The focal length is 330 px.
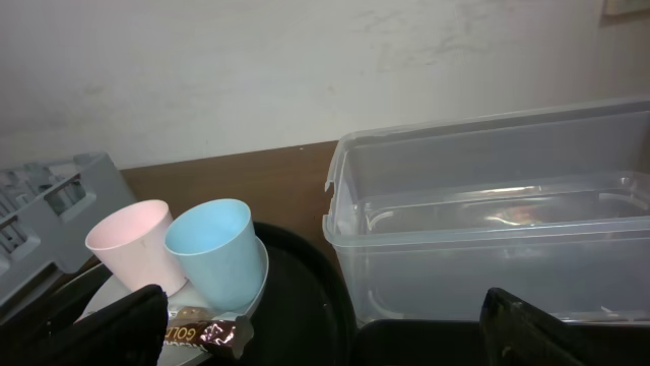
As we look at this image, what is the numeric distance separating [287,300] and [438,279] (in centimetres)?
14.3

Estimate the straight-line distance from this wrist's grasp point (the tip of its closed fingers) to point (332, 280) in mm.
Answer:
219

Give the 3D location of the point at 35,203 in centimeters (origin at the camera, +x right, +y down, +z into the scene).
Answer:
(-34.6, 2.6, 39.3)

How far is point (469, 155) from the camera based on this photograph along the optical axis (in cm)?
36.1

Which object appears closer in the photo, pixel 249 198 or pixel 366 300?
pixel 366 300

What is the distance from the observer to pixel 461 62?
0.541 metres

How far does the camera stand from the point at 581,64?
522 millimetres

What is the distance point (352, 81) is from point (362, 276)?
1.341 ft

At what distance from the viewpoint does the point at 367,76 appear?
56.8 cm

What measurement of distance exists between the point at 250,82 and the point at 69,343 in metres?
0.578

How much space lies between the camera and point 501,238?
0.201 m

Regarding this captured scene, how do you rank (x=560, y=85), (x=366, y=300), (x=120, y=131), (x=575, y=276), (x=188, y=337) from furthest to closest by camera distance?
1. (x=120, y=131)
2. (x=560, y=85)
3. (x=366, y=300)
4. (x=188, y=337)
5. (x=575, y=276)

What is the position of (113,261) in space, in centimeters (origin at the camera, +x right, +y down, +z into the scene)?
(-18.9, 7.2, 29.6)

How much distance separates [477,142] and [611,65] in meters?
0.365

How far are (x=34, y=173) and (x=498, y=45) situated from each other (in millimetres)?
786

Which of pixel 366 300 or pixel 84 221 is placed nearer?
pixel 366 300

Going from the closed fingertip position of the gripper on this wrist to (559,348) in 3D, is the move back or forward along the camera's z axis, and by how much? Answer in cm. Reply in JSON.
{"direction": "back", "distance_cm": 3.0}

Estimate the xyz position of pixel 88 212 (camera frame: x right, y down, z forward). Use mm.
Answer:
(-325, 43, 455)

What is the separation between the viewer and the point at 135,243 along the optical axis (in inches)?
11.34

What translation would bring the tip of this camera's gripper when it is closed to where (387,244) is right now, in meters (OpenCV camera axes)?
(0.043, 0.006, 0.120)

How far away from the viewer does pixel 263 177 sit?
21.46 inches

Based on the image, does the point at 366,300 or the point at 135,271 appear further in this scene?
the point at 135,271

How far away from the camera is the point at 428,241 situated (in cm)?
20.7

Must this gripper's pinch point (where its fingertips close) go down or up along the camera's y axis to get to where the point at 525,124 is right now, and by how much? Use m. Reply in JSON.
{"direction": "up", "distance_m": 0.095}

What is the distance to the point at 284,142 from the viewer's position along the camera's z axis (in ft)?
2.128

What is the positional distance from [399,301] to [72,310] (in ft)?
1.120

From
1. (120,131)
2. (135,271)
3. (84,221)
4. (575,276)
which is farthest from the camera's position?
(120,131)
